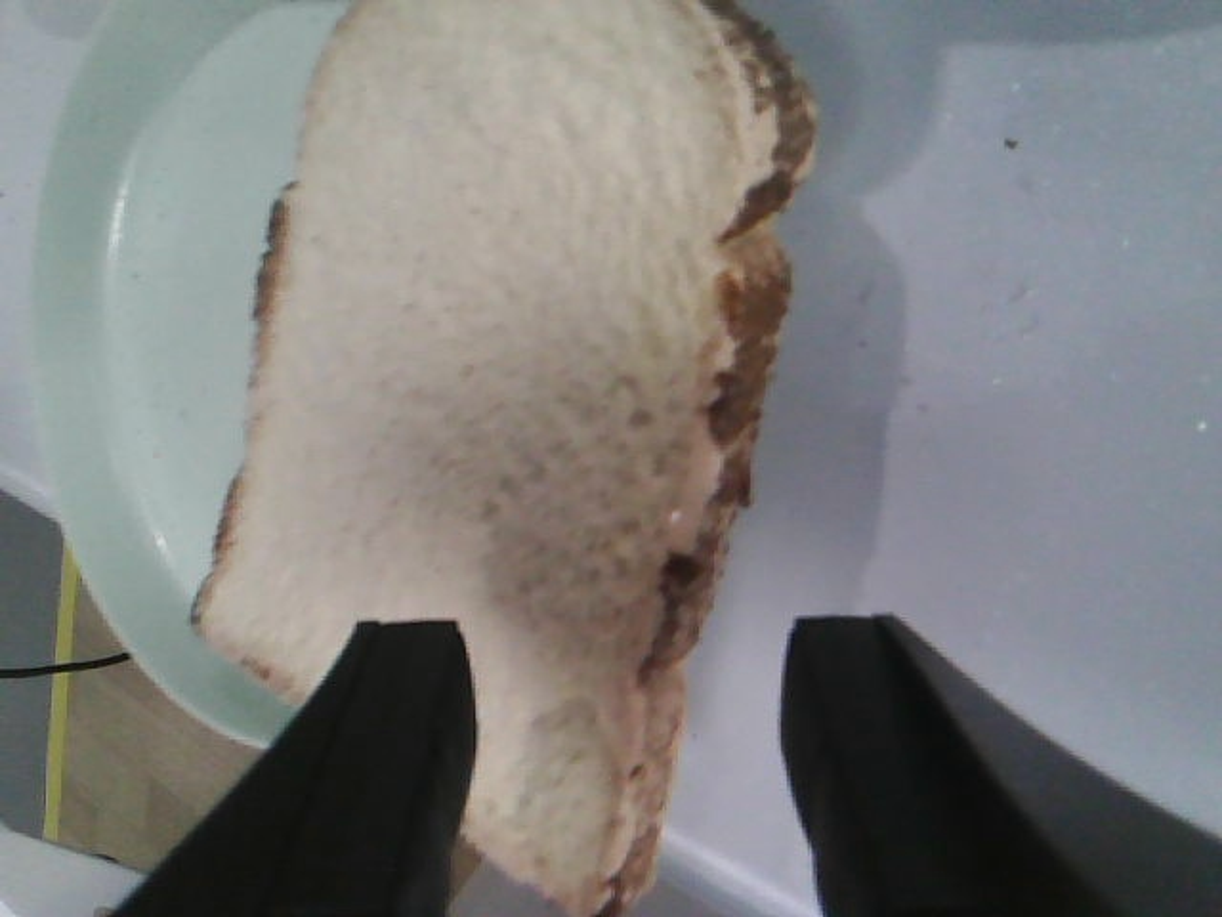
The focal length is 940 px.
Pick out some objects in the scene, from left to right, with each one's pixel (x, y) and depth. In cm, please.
1. light green plate: [176, 144], 25.1 cm
2. bread slice: [524, 287], 14.8 cm

